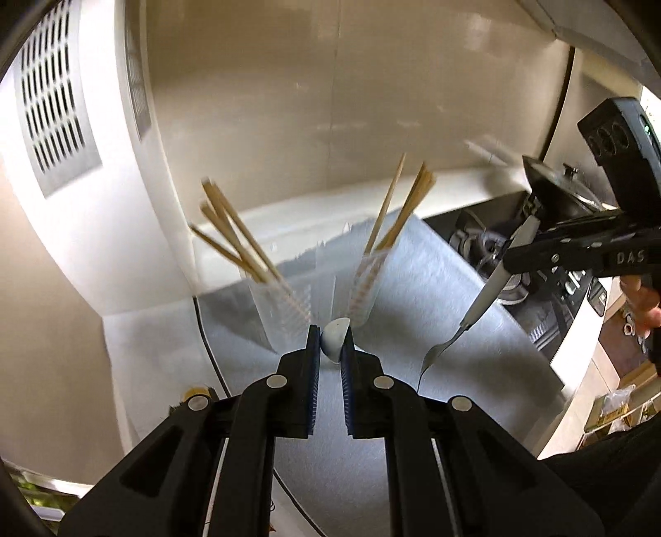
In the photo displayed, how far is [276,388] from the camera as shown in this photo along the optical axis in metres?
0.075

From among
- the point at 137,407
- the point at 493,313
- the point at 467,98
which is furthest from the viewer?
the point at 467,98

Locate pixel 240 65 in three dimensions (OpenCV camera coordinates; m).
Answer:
(-0.113, -0.259, 0.230)

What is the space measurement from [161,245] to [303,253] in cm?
23.0

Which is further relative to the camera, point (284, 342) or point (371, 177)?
point (371, 177)

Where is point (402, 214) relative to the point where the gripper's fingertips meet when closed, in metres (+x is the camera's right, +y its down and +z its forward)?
(0.063, -0.082, 0.079)

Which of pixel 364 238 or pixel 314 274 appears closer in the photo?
pixel 314 274

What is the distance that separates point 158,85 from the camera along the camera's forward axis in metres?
0.193

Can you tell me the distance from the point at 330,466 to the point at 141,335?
274 mm

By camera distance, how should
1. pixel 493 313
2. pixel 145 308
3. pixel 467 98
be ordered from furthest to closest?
1. pixel 467 98
2. pixel 493 313
3. pixel 145 308

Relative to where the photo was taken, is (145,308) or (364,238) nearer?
(145,308)

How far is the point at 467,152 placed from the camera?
572 mm

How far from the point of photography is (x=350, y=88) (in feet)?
1.067

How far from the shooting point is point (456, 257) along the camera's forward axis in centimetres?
38.2

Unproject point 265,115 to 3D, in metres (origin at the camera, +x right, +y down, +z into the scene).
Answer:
(-0.090, -0.217, 0.304)

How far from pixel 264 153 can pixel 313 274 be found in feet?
0.806

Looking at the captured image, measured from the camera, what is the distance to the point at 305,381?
8.4 cm

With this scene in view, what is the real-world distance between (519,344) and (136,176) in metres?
0.507

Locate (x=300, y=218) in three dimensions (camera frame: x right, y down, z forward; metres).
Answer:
(-0.052, -0.093, 0.455)

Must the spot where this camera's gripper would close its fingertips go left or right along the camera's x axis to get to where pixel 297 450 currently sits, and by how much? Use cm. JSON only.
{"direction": "left", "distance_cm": 3.6}

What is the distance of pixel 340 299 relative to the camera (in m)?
0.257

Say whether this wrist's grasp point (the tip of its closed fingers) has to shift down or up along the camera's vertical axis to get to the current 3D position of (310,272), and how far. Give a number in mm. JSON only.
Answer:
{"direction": "up", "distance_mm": 33}

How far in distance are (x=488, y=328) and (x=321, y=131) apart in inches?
15.62

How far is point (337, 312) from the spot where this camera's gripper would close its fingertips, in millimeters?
148

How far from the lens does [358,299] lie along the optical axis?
0.919ft

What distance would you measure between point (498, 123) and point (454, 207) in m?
0.343

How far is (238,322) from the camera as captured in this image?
0.328 m
